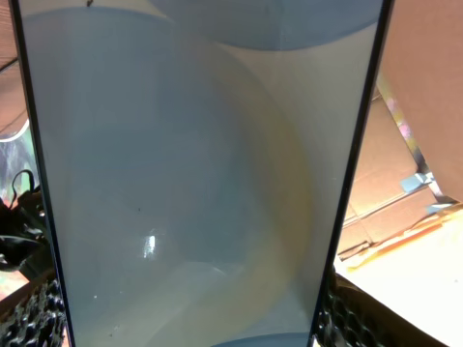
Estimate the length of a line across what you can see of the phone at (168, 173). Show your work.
Real span ≈ 7.4 cm
Opposite edges: (40, 173), (353, 173)
Span in pixels = 353 − 40 = 313 px
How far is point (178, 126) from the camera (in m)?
0.07
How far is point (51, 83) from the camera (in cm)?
6.6
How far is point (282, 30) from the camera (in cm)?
6.4
